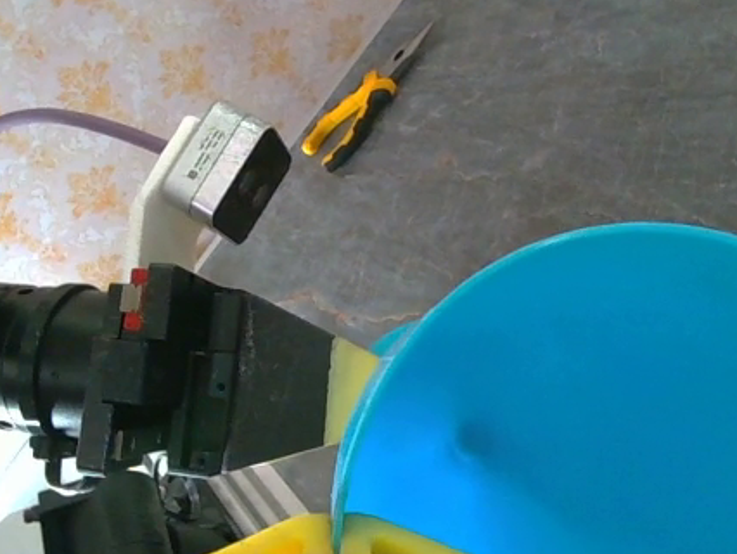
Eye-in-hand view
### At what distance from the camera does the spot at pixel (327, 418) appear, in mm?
215 mm.

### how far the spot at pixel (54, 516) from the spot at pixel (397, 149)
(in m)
0.376 m.

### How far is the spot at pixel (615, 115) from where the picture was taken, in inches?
18.8 in.

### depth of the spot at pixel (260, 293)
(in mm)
593 mm.

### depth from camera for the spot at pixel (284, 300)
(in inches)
22.6 in.

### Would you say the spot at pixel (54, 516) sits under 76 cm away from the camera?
Yes.

